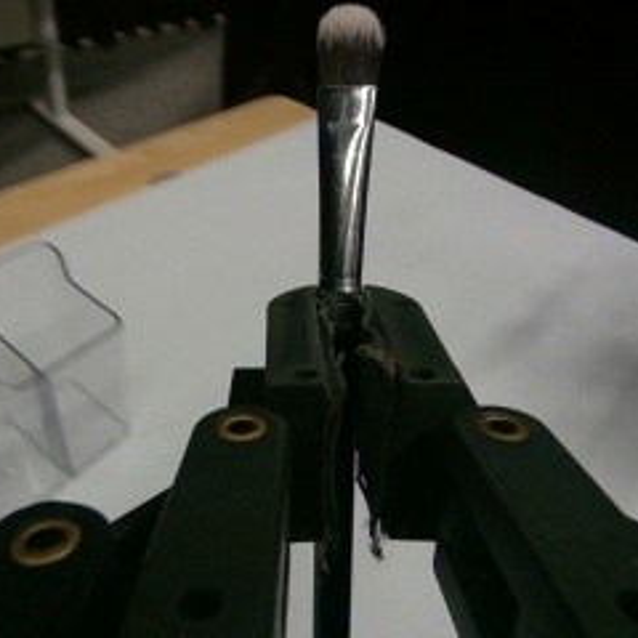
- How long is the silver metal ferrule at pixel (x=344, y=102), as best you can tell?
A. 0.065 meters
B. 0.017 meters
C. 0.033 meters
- C.
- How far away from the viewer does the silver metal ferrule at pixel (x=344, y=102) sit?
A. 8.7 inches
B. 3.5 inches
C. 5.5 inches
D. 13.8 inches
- B.
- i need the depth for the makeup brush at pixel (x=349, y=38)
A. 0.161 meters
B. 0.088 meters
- B.
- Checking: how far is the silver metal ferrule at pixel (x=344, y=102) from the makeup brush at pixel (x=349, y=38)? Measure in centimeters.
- 0.9 centimeters.
